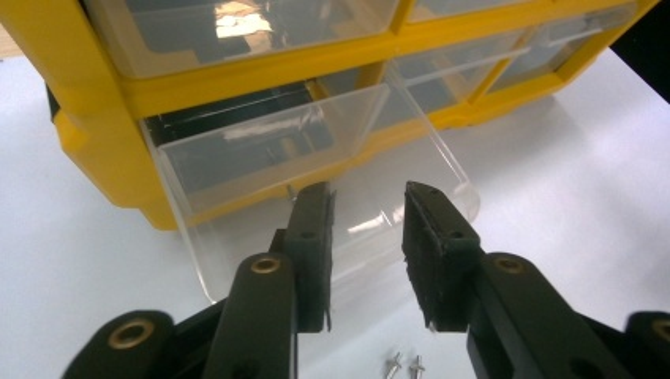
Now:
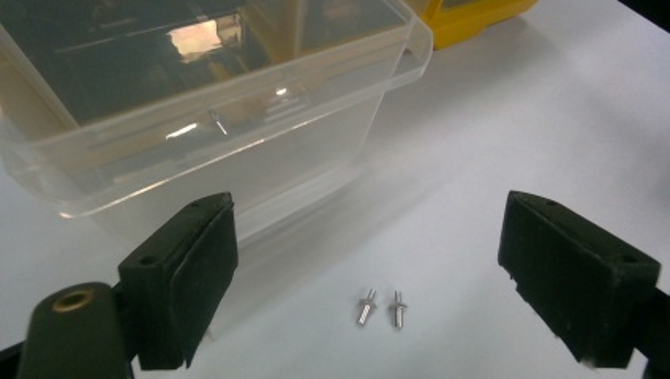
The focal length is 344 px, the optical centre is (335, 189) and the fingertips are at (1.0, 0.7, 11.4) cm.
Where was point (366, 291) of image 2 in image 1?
[394, 352]
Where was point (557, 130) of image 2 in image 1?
[567, 214]
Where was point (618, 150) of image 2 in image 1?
[619, 239]
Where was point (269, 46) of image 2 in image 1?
[333, 129]
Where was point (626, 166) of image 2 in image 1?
[624, 255]
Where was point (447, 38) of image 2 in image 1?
[484, 117]
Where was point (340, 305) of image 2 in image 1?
[373, 362]
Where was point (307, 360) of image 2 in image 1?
out of view
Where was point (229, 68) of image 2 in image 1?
[301, 151]
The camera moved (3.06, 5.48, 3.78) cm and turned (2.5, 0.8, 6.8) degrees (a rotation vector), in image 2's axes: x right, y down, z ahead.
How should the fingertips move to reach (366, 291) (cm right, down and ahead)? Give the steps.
Same point in image 1: (394, 352)
Lens distortion: small
With the camera's turn undone = (394, 352) rotated by (-2.5, -0.8, -6.8) degrees = (410, 362)
Shift in y = 362 - 291 = 71 px
Pixels from centre = 362 - 189 = 173 px
Depth = (focal length * move down - pixels from centre * move ahead) / shift = (344 * 5.48 - 173 * 3.78) / 71 = (1885.12 - 653.94) / 71 = 1231.18 / 71 = 17.3 cm
Right of the camera = (x - centre x) * depth / focal length = (366 - 335) * 17.3 / 344 = 1.6 cm
Down from the camera = (y - centre y) * depth / focal length = (291 - 189) * 17.3 / 344 = 5.1 cm
Offset = (right, down, depth) - fingertips = (1.6, 5.1, 17.3) - (1.0, 0.7, 11.4) = (0.6, 4.4, 5.9) cm
Would the fingertips close on that exact spot? no
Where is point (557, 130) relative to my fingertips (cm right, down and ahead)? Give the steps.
Same point in image 1: (567, 214)
Lens distortion: small
With the camera's turn undone = (567, 214) rotated by (-2.5, -0.8, -6.8) degrees = (563, 202)
Shift in y = 202 - 130 = 72 px
Pixels from centre = 202 - 189 = 13 px
Depth = (focal length * move down - pixels from centre * move ahead) / shift = (344 * 5.48 - 13 * 3.78) / 72 = (1885.12 - 49.14) / 72 = 1835.98 / 72 = 25.5 cm
Right of the camera: about 16.6 cm
Down from the camera: about -4.4 cm
Offset = (right, down, depth) - fingertips = (16.6, -4.4, 25.5) - (1.0, 0.7, 11.4) = (15.6, -5.1, 14.1) cm
Would the fingertips close on that exact spot? no
